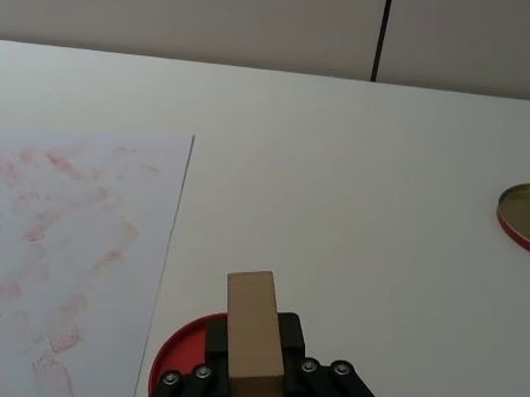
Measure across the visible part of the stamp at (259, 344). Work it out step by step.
Real span ≈ 1.7 cm
Edge pixels: (227, 346), (280, 344)
Apparent span = √((280 - 227)² + (346 - 344)²) = 53 px
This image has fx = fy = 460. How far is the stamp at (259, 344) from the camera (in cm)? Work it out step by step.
Distance from the camera = focal length × real span / apparent span = 460 × 1.7 / 53 = 14.8 cm
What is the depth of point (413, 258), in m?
0.249
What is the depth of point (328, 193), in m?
0.286
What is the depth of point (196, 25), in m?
0.430
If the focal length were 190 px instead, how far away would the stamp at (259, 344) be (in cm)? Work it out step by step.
Distance from the camera = focal length × real span / apparent span = 190 × 1.7 / 53 = 6.1 cm
